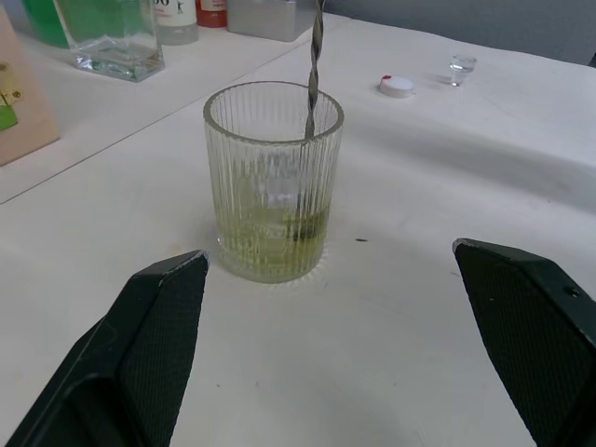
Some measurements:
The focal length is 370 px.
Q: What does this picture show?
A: A ribbed clear glass holding some yellowish liquid and a twisted metal rod stands on a white table, with two dark gripper fingers in the foreground.
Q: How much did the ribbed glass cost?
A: Can't tell from the photo.
Q: Is the separation between pixel 374,362 and the camera under 40 centimeters? Return a boolean.
A: True
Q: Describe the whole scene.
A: A ribbed glass with pale yellow-green liquid and a twisted metal rod in it sits on a white surface, between two dark gripper fingers at the bottom of the view. Bottles, a metal container and a tan object with green on it are partly visible at the upper left. A small white round item with a red mark and a small clear object lie farther back on the right.
